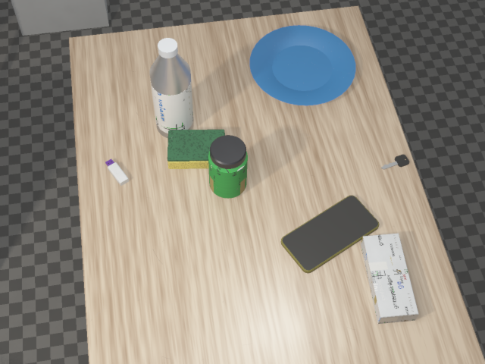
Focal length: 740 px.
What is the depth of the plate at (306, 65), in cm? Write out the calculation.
Actual span: about 19.3 cm
Endpoints: (249, 65), (355, 65)
Apparent span = 355 - 249 = 106 px
Depth = focal length * actual span / apparent span = 740 * 19.3 / 106 = 134.7 cm
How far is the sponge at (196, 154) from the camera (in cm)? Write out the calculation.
Actual span: about 6.7 cm
Endpoints: (196, 130), (196, 168)
Apparent span = 168 - 130 = 38 px
Depth = focal length * actual span / apparent span = 740 * 6.7 / 38 = 130.5 cm
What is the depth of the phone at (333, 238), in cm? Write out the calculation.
Actual span: about 7.4 cm
Endpoints: (317, 214), (342, 252)
Apparent span = sqrt((342 - 317)^2 + (252 - 214)^2) = 45 px
Depth = focal length * actual span / apparent span = 740 * 7.4 / 45 = 121.7 cm
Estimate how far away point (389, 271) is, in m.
1.121
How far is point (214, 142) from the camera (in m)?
1.152
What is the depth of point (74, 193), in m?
2.204
